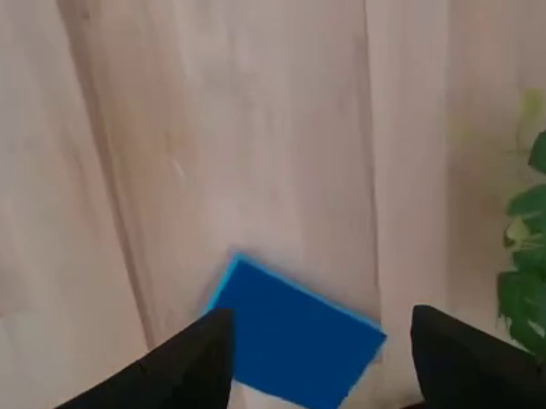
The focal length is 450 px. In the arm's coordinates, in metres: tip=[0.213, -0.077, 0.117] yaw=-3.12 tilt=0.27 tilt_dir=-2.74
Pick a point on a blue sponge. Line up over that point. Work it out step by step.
Blue sponge: pixel (307, 344)
Going straight down, the gripper lands at: (241, 226)
Error right in the image ≈ 0.036 m
Error up in the image ≈ -0.071 m
Image right, in the arm's axes = (cos(yaw), sin(yaw)) = (cos(-3.12), sin(-3.12)) = (-1.000, -0.022)
Image up, in the arm's axes = (-sin(yaw), cos(yaw)) = (0.022, -1.000)
Move = error right · image right + error up · image up = 0.036 · (-1.000, -0.022) + (-0.071) · (0.022, -1.000) = (-0.038, 0.070) m
Target = tip + move = (0.213, -0.077) + (-0.038, 0.070) = (0.175, -0.007) m
Length of the move = √((-0.038)² + 0.070²) = 0.080 m
Lined up before the move (within 0.02 m)? 0.080 ≥ 0.02, so no
